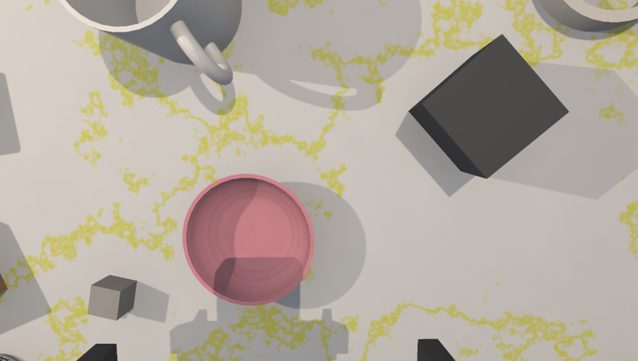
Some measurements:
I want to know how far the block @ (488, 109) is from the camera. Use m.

0.244m.

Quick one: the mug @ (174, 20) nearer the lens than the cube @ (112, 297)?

Yes.

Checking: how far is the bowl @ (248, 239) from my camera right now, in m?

0.324m.

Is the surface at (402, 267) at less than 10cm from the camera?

No.

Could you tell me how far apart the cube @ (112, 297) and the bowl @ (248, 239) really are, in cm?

11.5cm.

